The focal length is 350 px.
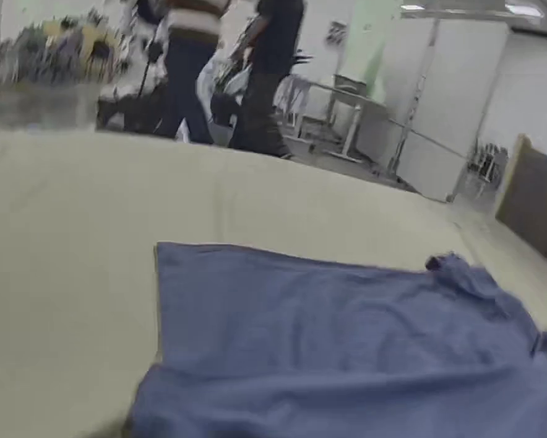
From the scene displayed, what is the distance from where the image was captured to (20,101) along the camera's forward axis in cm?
381.3

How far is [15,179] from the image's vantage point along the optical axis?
0.528 meters

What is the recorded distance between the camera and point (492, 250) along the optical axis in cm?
100.5

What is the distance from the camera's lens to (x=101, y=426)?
7.74 inches

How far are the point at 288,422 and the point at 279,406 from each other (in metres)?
0.017

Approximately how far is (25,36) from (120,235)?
6.449m

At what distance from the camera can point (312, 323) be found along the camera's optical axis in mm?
388

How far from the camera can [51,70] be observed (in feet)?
17.529

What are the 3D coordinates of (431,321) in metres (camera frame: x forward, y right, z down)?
(0.462, 0.230, 0.134)

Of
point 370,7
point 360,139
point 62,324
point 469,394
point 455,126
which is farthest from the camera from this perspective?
point 360,139

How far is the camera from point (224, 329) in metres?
0.334

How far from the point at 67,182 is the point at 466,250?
97.8 cm

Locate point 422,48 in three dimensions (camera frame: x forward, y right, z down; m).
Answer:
(3.337, 1.635, -1.806)

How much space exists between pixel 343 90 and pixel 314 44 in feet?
8.530

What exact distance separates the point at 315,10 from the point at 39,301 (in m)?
6.622

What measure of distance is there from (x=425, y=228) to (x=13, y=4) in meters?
7.664

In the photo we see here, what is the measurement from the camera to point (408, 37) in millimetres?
3554

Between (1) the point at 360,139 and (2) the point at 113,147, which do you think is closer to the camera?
(2) the point at 113,147

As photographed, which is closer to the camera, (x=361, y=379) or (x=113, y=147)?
(x=361, y=379)

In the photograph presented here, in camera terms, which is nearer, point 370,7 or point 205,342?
point 205,342

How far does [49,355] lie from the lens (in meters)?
0.235

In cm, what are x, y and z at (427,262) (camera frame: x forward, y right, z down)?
(68.3, 31.6, 7.8)

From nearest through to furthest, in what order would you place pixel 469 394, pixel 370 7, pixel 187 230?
1. pixel 469 394
2. pixel 187 230
3. pixel 370 7
